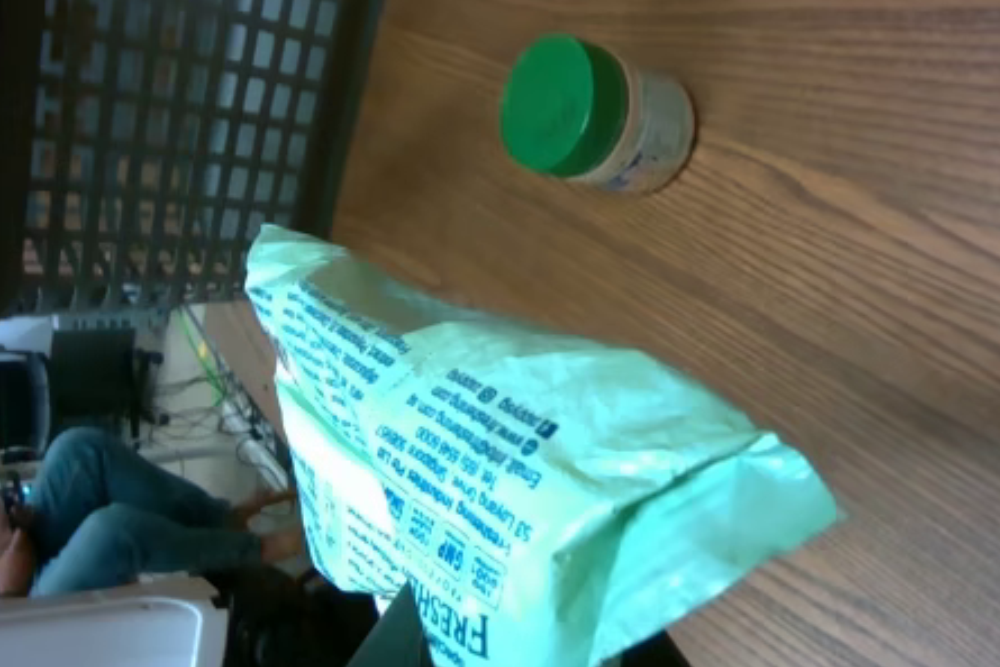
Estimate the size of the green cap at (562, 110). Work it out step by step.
True span ≈ 6.3 cm
Edges: (540, 172), (587, 44)
Apparent span = √((587 - 540)² + (172 - 44)²) = 136 px
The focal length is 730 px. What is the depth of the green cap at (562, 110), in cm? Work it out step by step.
Depth = focal length · true span / apparent span = 730 · 6.3 / 136 = 33.8 cm
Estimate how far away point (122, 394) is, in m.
3.008
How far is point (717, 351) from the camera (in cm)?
37.8
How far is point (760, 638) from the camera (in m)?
0.360
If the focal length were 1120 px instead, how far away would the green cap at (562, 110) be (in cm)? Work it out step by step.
Depth = focal length · true span / apparent span = 1120 · 6.3 / 136 = 51.9 cm
